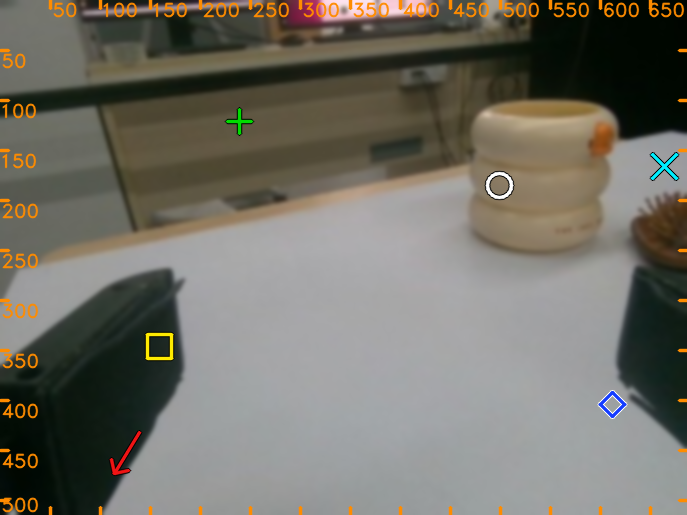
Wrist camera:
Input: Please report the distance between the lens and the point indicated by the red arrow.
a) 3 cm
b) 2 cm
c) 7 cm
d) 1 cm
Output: c
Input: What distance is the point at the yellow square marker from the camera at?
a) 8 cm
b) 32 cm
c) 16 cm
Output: a
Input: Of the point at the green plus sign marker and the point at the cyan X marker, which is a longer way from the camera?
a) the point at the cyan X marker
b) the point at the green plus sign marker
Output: b
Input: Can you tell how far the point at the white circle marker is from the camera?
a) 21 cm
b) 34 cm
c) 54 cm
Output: b
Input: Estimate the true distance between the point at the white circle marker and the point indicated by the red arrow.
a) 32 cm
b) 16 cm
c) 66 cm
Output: a
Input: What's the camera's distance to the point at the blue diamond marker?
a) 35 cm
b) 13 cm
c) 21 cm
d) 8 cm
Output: c
